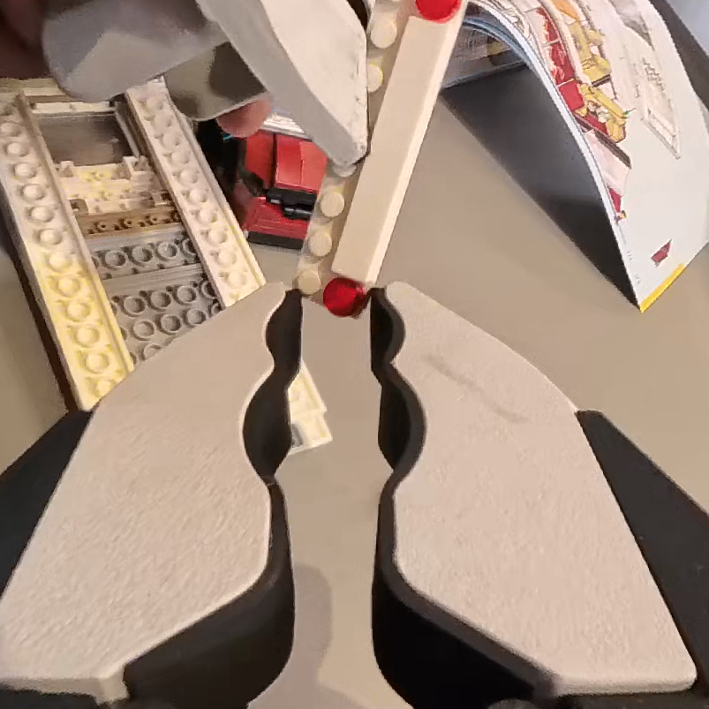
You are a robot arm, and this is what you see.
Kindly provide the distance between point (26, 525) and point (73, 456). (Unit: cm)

1.1 cm

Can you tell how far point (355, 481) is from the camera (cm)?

21.4 cm

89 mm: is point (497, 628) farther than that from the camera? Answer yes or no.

no

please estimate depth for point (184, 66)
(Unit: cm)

17.2 cm

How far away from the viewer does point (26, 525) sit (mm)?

78 mm

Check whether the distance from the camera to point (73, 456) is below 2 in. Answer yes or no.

no

